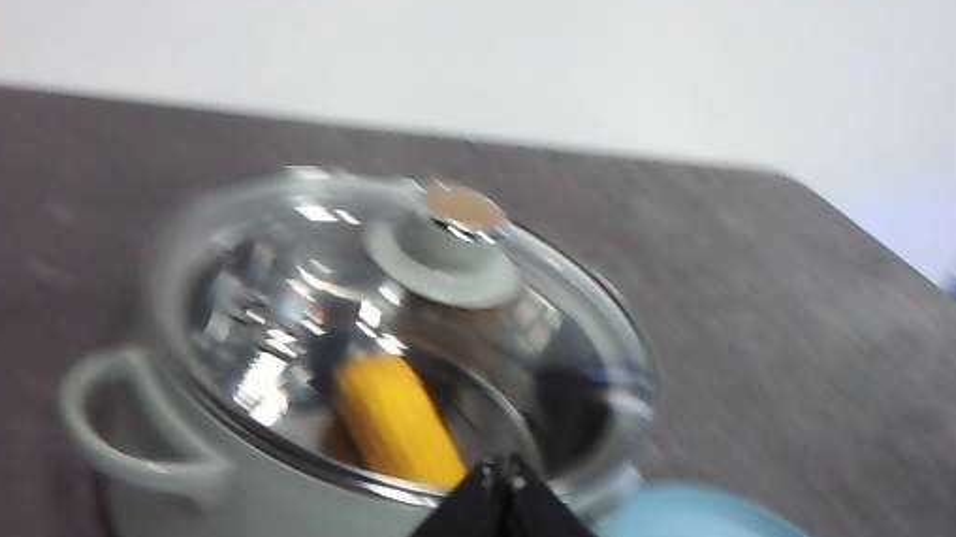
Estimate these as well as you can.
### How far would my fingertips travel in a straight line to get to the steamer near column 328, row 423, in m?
0.323 m

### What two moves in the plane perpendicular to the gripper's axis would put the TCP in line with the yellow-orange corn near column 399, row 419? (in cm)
left 5.0 cm, down 12.4 cm

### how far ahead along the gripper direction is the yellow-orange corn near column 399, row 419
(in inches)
10.1 in

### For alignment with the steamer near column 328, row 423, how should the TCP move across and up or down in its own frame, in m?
left 0.090 m, down 0.137 m

